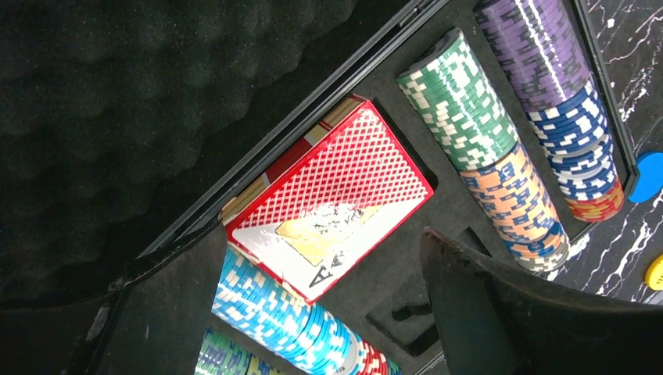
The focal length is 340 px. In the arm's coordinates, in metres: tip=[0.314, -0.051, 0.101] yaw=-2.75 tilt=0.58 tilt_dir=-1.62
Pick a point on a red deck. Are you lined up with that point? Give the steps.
Red deck: pixel (331, 199)
Spot straight below the gripper: (312, 217)
Offset right in the image ≈ 0.010 m
Offset up in the image ≈ 0.008 m
Image right, in the arm's axes = (cos(yaw), sin(yaw)) = (cos(-2.75), sin(-2.75)) = (-0.924, -0.382)
Image up, in the arm's axes = (-sin(yaw), cos(yaw)) = (0.382, -0.924)
Move = offset right × image right + offset up × image up = 0.010 × (-0.924, -0.382) + 0.008 × (0.382, -0.924) = (-0.006, -0.011) m
Goal = tip + move = (0.314, -0.051) + (-0.006, -0.011) = (0.308, -0.062) m
Length of the move = √((-0.006)² + (-0.011)²) = 0.013 m
Lined up (within 0.02 m)? 0.013 < 0.02, so yes
